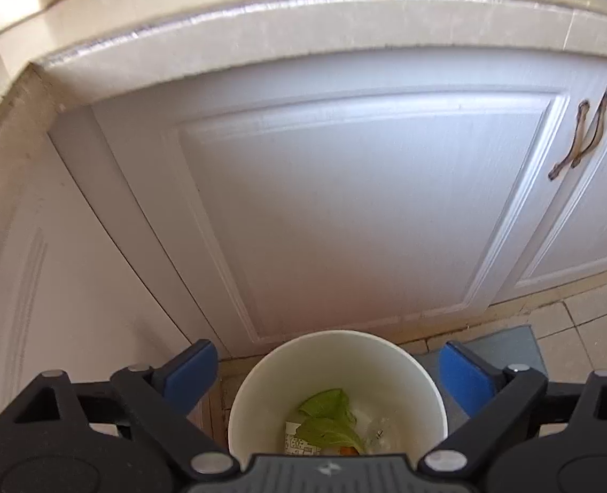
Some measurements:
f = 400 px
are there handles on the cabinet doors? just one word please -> yes
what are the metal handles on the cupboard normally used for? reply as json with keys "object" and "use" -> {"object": "cabinet handle", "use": "pulling the cupboard door open and closed"}
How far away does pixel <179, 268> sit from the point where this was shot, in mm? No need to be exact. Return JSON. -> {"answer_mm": 555}
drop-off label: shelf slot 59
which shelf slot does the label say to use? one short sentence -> the label says shelf slot 59.
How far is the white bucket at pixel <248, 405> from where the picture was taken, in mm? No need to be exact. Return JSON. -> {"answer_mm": 454}
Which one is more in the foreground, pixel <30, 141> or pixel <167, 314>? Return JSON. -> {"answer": "pixel <30, 141>"}
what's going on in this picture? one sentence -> a gripper with blue pads is held over a white bin with green leaves in it, in front of pale cabinet doors under a countertop.
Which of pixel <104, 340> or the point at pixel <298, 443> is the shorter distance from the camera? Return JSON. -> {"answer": "pixel <104, 340>"}
